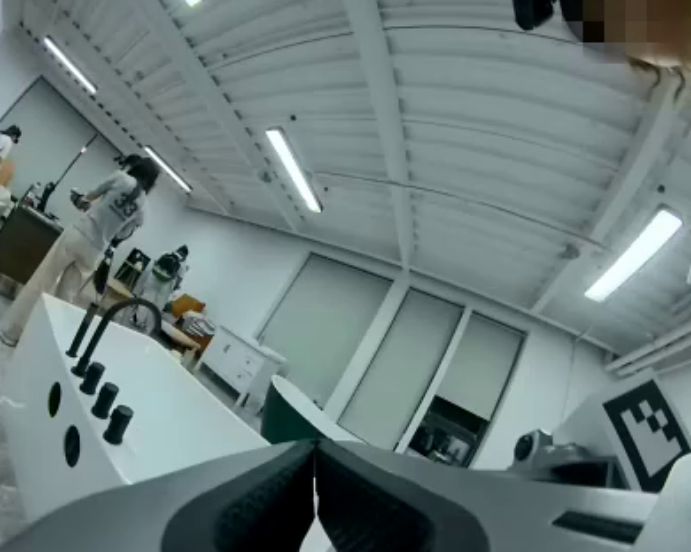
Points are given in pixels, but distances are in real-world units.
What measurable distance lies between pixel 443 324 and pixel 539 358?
127.3 centimetres

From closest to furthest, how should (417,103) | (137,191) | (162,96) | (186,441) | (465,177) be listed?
(186,441) < (137,191) < (417,103) < (465,177) < (162,96)

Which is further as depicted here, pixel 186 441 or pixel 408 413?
pixel 408 413

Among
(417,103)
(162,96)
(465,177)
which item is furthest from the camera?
(162,96)

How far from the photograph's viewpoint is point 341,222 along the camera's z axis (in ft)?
13.118

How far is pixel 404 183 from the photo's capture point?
257.7 centimetres

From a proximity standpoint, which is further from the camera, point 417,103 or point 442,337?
point 442,337

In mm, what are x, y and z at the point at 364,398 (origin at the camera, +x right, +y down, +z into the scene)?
(267, 1591, 3248)

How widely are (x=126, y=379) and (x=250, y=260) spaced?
4.160 m

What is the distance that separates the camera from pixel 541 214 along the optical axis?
213.2 centimetres

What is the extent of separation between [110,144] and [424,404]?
7.038 meters

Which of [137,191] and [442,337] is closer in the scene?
[137,191]

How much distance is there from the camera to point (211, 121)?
3.143 m

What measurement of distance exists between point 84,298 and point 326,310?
3637 millimetres

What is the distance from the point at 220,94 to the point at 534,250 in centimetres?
368.9

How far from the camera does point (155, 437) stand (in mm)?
548

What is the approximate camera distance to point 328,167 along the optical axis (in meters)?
3.058

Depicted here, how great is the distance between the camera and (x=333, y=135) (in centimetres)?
259.7

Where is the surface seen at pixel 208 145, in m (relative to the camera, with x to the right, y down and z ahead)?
(-2.105, -2.129, 3.752)

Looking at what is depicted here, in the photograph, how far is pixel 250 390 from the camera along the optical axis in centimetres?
309.3

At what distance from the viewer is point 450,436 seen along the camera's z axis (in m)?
2.755

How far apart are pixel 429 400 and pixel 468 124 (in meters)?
2.859

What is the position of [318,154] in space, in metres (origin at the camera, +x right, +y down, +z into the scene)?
(-0.290, -1.392, 2.953)
